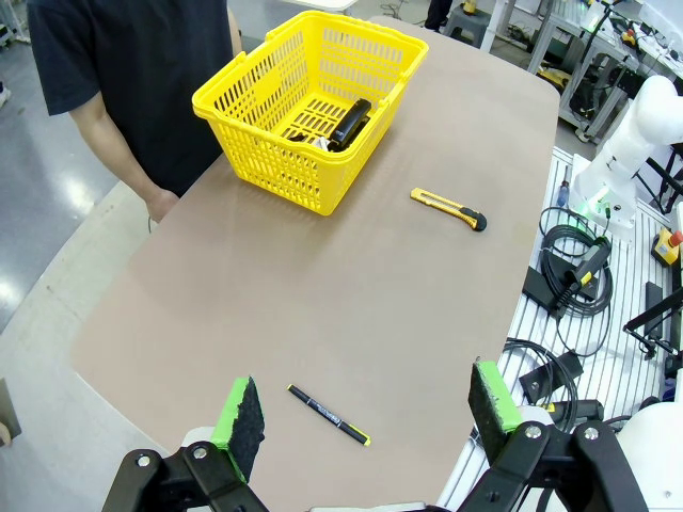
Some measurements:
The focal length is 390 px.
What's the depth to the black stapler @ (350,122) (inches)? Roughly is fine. About 27 in.
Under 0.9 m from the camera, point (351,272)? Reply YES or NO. YES.
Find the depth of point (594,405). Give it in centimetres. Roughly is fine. About 61 cm.
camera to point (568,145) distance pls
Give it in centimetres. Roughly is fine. About 210 cm.
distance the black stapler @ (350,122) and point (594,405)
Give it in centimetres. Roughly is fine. About 73 cm.
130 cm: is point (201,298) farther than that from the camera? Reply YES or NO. NO.
